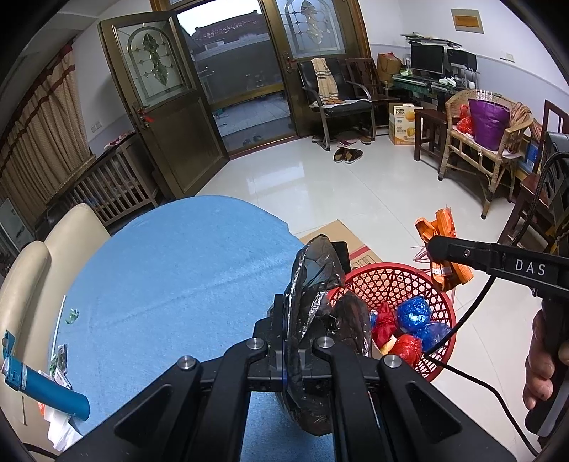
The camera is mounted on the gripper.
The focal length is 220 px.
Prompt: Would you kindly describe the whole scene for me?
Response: A black gripper holds a crumpled dark plastic bag in a tiled room, beside a table with a rounded end. A second gripper-like tool, held by a hand on the right, grips a crumpled orange item near a red basket. Chairs, a desk with a monitor and large doors with decorated glass are in the background.

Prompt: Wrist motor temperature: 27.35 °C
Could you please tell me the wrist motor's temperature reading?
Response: 27.35 °C

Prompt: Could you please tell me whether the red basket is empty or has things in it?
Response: The red basket has several items in it.

Prompt: Distance from the point at (316,405) to the point at (193,84), in inches? Just the number.
Response: 99.5

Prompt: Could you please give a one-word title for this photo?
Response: Tidying

Prompt: The crumpled black plastic bag near (314,284) is how far from the camera, in inches? Just the number.
Response: 4.3

